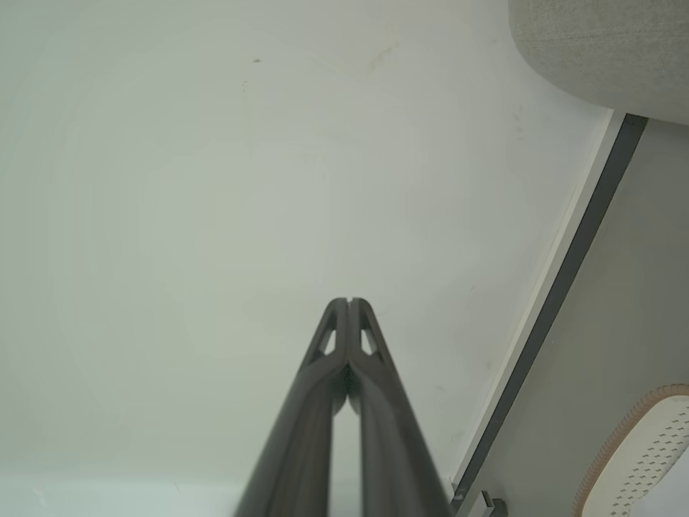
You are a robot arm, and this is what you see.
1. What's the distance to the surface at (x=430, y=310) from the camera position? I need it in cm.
69.1 centimeters
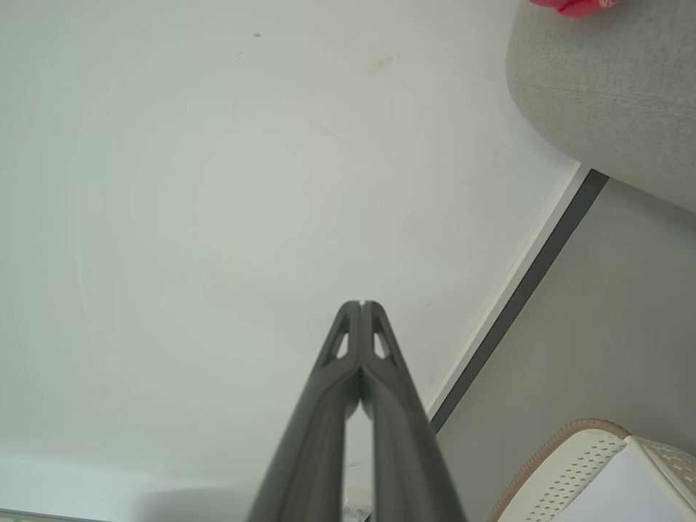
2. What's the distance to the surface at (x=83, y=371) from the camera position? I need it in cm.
71.5 centimeters
